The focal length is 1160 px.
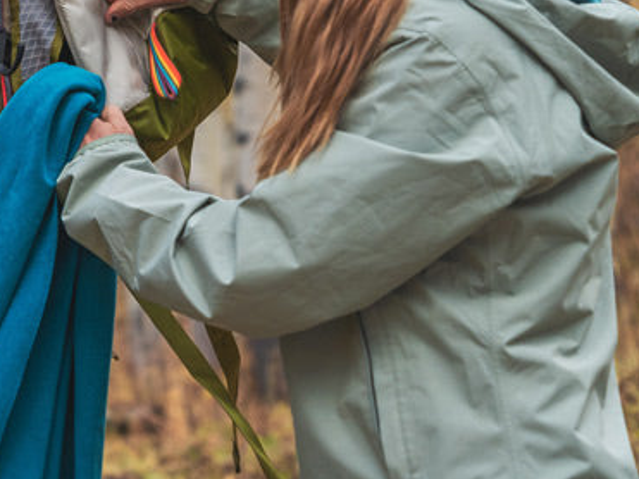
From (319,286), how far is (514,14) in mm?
409

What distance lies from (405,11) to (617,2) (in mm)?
325

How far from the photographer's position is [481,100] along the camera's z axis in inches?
55.8

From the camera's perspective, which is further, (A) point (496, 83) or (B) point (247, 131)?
(B) point (247, 131)

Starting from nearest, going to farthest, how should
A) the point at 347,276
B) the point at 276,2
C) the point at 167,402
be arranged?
the point at 347,276
the point at 276,2
the point at 167,402

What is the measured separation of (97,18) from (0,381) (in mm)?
557

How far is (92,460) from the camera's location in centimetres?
161

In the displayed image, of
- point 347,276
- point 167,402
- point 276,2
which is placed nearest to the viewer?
point 347,276

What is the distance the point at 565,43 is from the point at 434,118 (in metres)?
0.21

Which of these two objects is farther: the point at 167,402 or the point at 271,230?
the point at 167,402

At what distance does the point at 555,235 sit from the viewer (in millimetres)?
1494

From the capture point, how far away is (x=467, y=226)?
1399mm

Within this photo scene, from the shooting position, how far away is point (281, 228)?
138 centimetres

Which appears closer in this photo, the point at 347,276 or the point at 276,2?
the point at 347,276

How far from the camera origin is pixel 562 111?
1.48 metres

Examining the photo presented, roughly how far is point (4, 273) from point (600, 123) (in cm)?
78

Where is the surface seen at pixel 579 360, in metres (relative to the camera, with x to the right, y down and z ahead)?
(0.31, 0.14, 1.51)

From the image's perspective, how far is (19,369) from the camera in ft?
4.80

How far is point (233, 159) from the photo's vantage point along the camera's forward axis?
7.89 metres

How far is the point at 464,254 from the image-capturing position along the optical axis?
147cm

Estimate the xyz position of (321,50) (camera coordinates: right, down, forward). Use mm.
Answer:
(2, -238, 1475)

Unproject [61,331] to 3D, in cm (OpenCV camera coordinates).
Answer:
(-35, 13, 157)

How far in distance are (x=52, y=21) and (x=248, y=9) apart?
32cm
